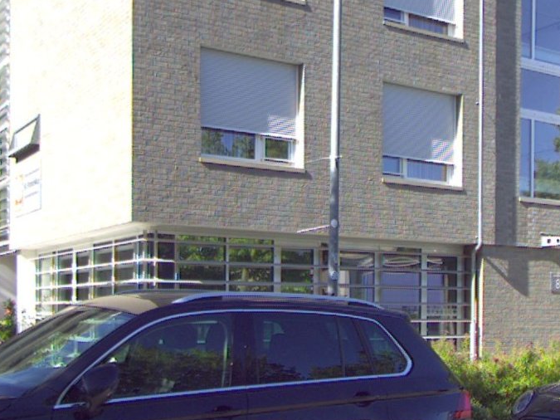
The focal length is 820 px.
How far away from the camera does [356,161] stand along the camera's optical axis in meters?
15.5

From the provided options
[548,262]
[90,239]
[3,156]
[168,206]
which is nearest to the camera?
[168,206]

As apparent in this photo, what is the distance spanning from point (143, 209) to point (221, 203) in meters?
1.44

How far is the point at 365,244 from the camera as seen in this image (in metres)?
16.1

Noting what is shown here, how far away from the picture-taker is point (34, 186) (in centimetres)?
1695

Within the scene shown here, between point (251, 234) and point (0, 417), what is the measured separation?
11.0 m

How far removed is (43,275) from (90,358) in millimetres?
15673

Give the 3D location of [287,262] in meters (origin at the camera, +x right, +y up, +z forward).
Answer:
(0.13, -0.95, 15.13)

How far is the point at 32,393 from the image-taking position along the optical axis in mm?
3843

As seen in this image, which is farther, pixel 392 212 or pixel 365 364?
pixel 392 212

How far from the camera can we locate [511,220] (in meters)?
17.7

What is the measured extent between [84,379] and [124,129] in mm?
9476

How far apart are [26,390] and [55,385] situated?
0.14 m

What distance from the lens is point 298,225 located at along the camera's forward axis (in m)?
14.6

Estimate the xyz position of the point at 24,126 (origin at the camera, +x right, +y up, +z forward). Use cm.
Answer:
(-551, 170, 1771)

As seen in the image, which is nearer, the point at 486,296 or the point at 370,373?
the point at 370,373

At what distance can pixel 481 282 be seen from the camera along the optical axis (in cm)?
1712

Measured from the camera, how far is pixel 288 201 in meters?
14.5

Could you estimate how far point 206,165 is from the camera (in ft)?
44.8

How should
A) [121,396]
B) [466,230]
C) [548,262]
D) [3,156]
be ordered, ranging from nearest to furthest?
1. [121,396]
2. [466,230]
3. [548,262]
4. [3,156]

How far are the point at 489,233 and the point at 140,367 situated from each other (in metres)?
12.7

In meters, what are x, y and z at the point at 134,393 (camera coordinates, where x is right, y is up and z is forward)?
(-0.73, -0.88, 4.02)
